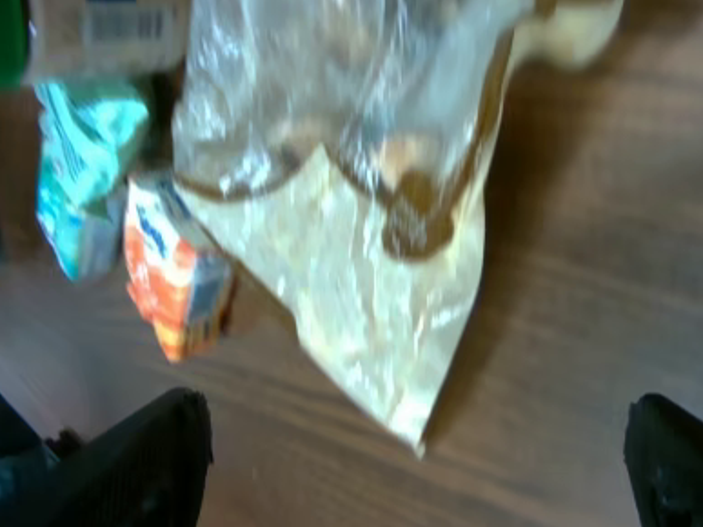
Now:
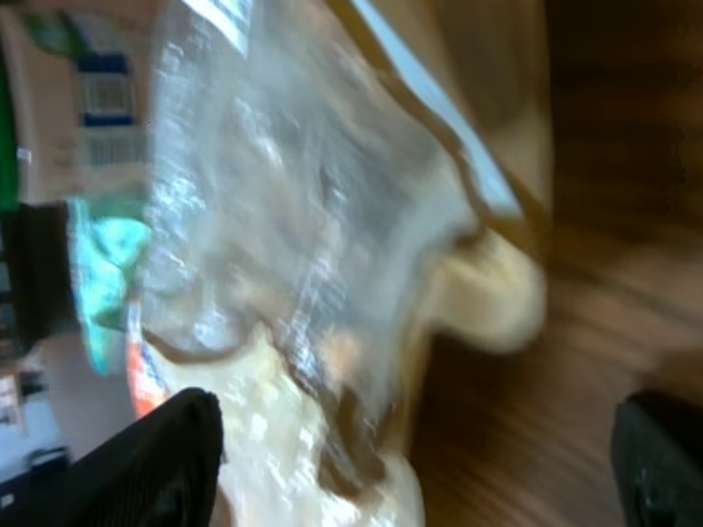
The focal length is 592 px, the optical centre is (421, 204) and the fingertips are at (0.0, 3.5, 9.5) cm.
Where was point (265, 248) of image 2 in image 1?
[318, 79]
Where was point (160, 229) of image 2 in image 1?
[204, 80]
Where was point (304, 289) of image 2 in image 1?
[366, 107]
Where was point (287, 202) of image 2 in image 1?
[346, 28]
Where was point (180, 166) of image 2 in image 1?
[221, 17]
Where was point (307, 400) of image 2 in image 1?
[366, 200]
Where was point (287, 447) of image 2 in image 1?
[350, 239]
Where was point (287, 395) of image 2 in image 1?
[346, 200]
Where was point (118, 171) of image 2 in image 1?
[119, 48]
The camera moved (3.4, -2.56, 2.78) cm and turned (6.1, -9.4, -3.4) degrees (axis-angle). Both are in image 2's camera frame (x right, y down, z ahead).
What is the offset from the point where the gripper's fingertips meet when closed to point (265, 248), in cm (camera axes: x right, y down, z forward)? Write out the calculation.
In image 1: (318, 79)
Lens distortion: small
With the camera's turn undone = (318, 79) rotated by (-6.1, 9.4, 3.4) degrees = (423, 142)
Parallax in x = 423 − 265 = 158 px
Pixels from centre = 423 − 421 = 2 px
Depth = (focal length × move right − pixels from centre × move ahead) ÷ parallax = (592 × 3.4 − 2 × 2.78) ÷ 158 = (2012.8 − 5.56) ÷ 158 = 2007.24 ÷ 158 = 12.7 cm
Right of the camera = (x − centre x) × depth ÷ focal length = (265 − 421) × 12.7 ÷ 592 = -3.3 cm
Down from the camera = (y − centre y) × depth ÷ focal length = (248 − 204) × 12.7 ÷ 592 = 0.9 cm
From the fingertips = (right, down, depth) − fingertips = (-3.3, 0.9, 12.7) − (0.0, 3.5, 9.5) = (-3.3, -2.6, 3.2) cm
Between the fingers? no
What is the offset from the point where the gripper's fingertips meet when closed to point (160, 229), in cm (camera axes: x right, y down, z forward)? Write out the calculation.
In image 1: (204, 80)
Lens distortion: small
With the camera's turn undone = (204, 80) rotated by (-6.1, 9.4, 3.4) degrees = (317, 140)
Parallax in x = 317 − 160 = 157 px
Pixels from centre = 317 − 421 = -104 px
Depth = (focal length × move right − pixels from centre × move ahead) ÷ parallax = (592 × 3.4 − (-104) × 2.78) ÷ 157 = (2012.8 − (-289.12)) ÷ 157 = 2301.92 ÷ 157 = 14.7 cm
Right of the camera = (x − centre x) × depth ÷ focal length = (160 − 421) × 14.7 ÷ 592 = -6.5 cm
Down from the camera = (y − centre y) × depth ÷ focal length = (229 − 204) × 14.7 ÷ 592 = 0.6 cm
From the fingertips = (right, down, depth) − fingertips = (-6.5, 0.6, 14.7) − (0.0, 3.5, 9.5) = (-6.5, -2.9, 5.2) cm
Between the fingers? no
